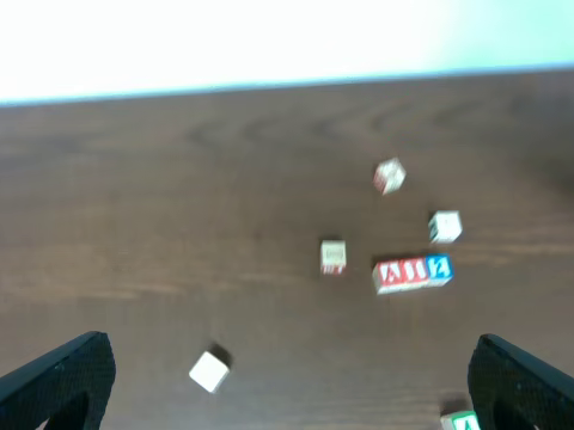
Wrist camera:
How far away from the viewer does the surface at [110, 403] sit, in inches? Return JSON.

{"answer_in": 17.2}

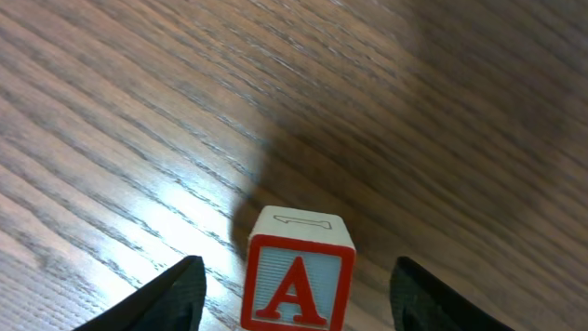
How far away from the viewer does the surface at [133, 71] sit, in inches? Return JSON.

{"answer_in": 4.2}

